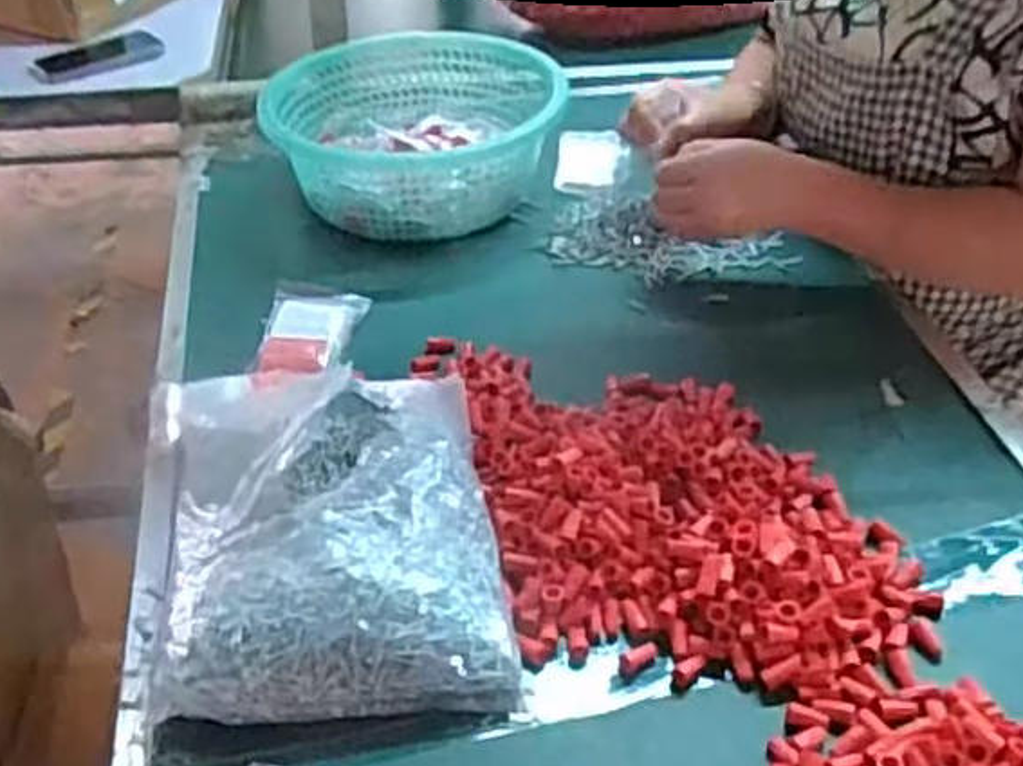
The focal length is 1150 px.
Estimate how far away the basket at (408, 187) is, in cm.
109.6
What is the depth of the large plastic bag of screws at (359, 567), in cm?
71.9
